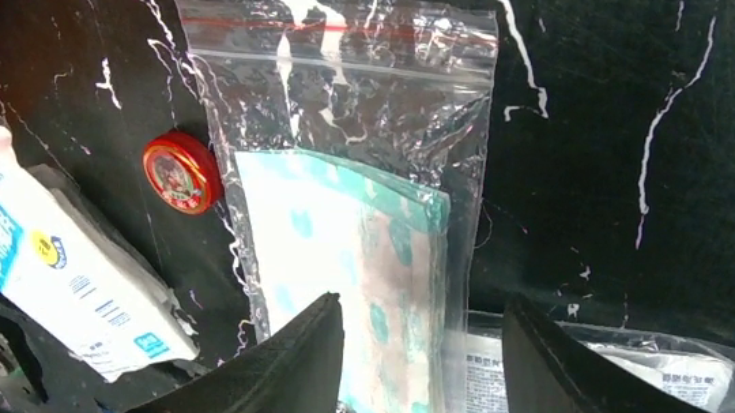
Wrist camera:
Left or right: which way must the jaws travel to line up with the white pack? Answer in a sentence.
To line up with the white pack, the gripper must shift left.
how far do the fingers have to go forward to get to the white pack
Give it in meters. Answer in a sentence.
Along the gripper's pointing direction, the white pack lies ahead of the fingertips by 0.056 m.
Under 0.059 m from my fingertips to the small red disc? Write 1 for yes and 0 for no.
0
